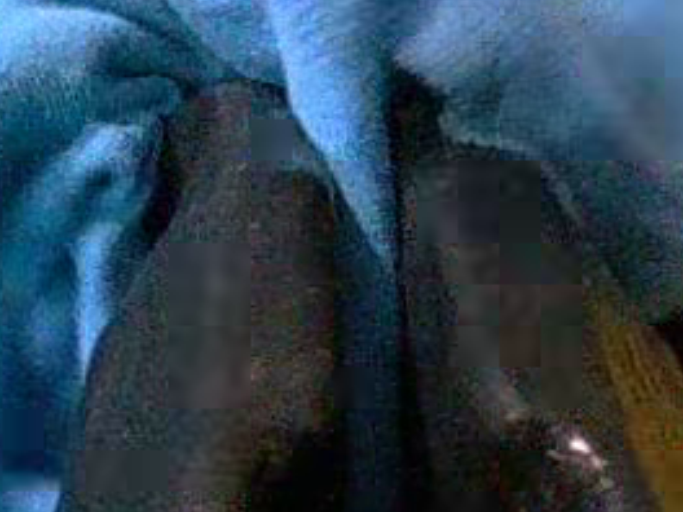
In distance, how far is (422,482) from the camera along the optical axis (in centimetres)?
6.7

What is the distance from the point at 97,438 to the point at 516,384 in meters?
0.024

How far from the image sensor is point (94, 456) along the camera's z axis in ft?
0.199

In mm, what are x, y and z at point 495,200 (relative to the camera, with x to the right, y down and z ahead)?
(10, -4, 71)

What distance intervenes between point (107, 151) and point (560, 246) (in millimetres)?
36

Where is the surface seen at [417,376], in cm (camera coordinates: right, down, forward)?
(0.5, 0.7, 6.7)

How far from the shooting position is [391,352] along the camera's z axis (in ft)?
0.230

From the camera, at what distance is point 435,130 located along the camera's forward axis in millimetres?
76

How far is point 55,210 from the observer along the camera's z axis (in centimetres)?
8.4

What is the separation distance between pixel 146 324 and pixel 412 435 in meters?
0.018

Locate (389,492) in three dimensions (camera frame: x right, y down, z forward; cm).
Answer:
(0.3, 1.4, 6.8)

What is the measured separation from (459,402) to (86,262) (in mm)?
34

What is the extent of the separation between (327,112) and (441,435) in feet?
0.079

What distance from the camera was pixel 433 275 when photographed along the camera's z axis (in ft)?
0.223

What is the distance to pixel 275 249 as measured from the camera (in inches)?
2.63

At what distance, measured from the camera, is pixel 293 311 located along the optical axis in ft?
0.208

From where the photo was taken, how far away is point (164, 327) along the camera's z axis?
0.063 m

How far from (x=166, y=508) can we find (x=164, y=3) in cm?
4.4
